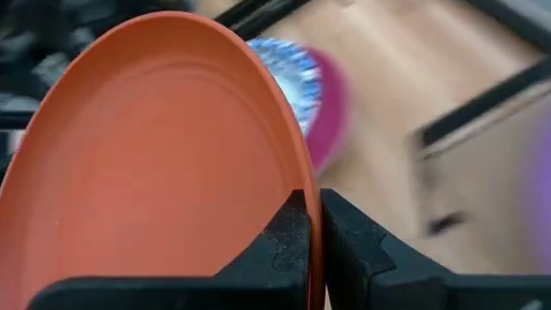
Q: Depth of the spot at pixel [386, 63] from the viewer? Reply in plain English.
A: Around 41.1 centimetres.
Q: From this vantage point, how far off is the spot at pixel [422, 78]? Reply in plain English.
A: It's roughly 38.4 centimetres from the lens.
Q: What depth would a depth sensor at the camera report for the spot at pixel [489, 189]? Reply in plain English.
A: It's roughly 30.8 centimetres from the lens.
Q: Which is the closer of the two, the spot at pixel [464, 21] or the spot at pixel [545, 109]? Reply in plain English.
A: The spot at pixel [545, 109] is closest.
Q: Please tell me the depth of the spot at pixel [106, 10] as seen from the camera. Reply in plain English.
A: Close to 41.6 centimetres.
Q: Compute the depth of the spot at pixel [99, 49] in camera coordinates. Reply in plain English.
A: Approximately 17.0 centimetres.
